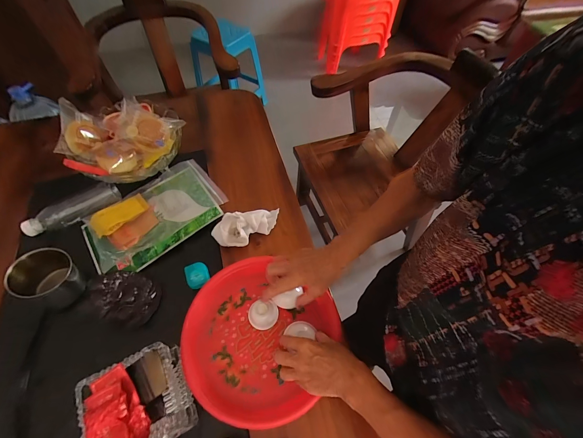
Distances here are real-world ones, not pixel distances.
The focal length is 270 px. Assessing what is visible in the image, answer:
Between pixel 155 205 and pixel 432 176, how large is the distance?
21.12 inches

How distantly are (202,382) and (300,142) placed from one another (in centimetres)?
173.0

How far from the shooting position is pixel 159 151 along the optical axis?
56.7 centimetres

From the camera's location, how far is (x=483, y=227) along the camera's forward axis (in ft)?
0.71

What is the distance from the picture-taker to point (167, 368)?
0.40m

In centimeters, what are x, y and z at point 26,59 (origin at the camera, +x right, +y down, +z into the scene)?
(-113.1, -68.3, 114.1)

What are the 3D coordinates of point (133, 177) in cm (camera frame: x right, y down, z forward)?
(-32.1, -8.3, 54.4)

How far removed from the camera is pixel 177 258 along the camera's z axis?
1.809 ft

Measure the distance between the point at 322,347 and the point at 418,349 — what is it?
127mm

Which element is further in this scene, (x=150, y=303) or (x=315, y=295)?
(x=150, y=303)

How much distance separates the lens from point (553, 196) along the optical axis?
175mm

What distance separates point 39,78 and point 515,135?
177.2 centimetres

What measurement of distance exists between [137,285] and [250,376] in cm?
25.3

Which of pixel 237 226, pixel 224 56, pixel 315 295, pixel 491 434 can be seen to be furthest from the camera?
pixel 224 56

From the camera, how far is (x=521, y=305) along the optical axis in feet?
0.61

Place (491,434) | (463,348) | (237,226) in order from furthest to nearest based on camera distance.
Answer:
(237,226), (463,348), (491,434)

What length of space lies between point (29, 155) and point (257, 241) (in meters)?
0.69

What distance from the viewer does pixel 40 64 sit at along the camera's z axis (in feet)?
3.81

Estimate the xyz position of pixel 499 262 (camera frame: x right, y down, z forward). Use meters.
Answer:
(0.159, 0.033, 0.203)

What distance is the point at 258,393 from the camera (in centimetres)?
42.0

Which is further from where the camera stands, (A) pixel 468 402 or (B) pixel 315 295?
(B) pixel 315 295

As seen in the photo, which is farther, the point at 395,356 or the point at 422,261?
the point at 395,356

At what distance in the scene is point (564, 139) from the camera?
172 mm
